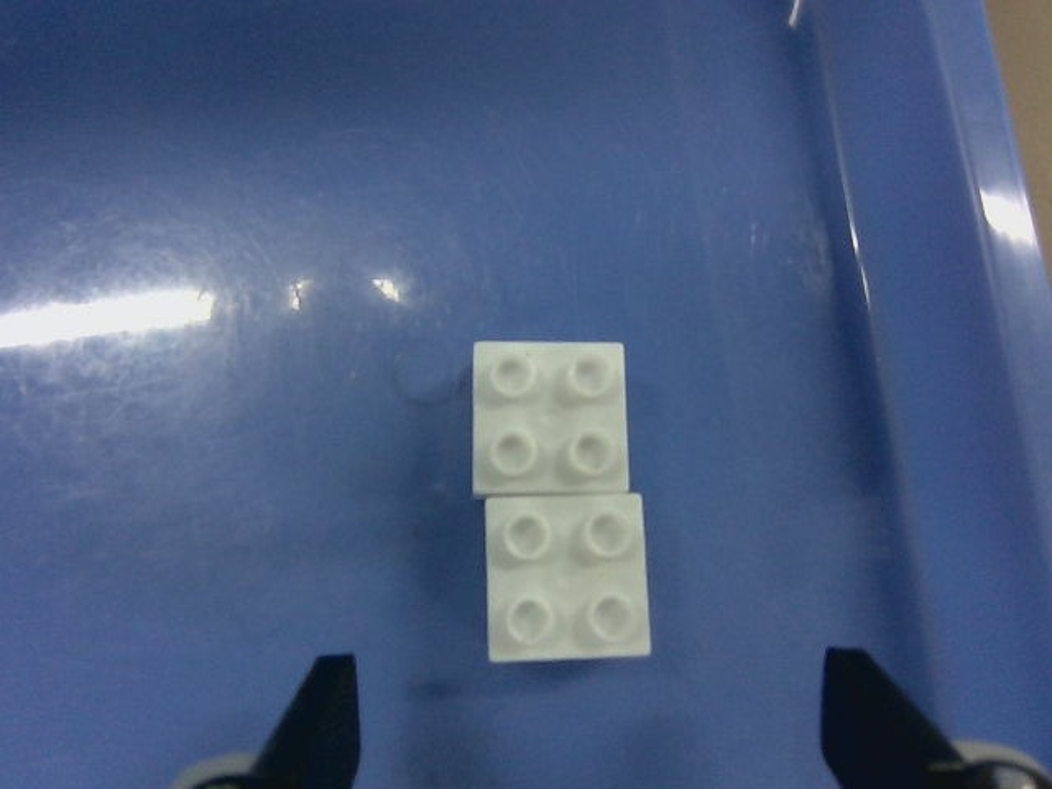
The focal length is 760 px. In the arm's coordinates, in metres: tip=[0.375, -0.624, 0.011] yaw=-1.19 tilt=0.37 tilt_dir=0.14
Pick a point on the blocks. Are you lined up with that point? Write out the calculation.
Blocks: at (559, 502)
Going straight down, the gripper lands at: (581, 667)
Offset right in the picture: about -0.006 m
Offset up in the picture: about 0.034 m
Picture right, in the arm's axes = (cos(yaw), sin(yaw)) = (cos(-1.19), sin(-1.19)) = (0.372, -0.928)
Picture up, in the arm's axes = (-sin(yaw), cos(yaw)) = (0.928, 0.372)
Move = offset right * picture right + offset up * picture up = -0.006 * (0.372, -0.928) + 0.034 * (0.928, 0.372) = (0.029, 0.018) m
Target = tip + move = (0.375, -0.624) + (0.029, 0.018) = (0.404, -0.606) m
Length of the move = sqrt(0.029^2 + 0.018^2) = 0.034 m
Lined up (within 0.02 m)? 0.034 >= 0.02, so no
